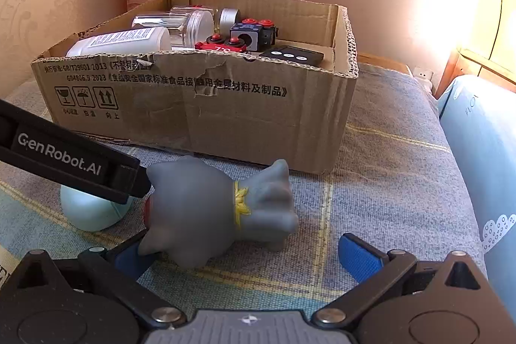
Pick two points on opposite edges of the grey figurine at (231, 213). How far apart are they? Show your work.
Real span ≈ 7.2 cm
Endpoints: (146, 210), (297, 216)
Span in the image = sqrt((297 - 146)^2 + (216 - 210)^2) = 151 px
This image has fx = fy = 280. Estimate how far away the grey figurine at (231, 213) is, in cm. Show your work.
Depth = focal length * real span / span in the image = 280 * 7.2 / 151 = 13.4 cm
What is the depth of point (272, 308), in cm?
12.8
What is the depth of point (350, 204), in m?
0.17
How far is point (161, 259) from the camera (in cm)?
14.5
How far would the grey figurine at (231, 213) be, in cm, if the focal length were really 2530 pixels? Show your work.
Depth = focal length * real span / span in the image = 2530 * 7.2 / 151 = 120.6 cm
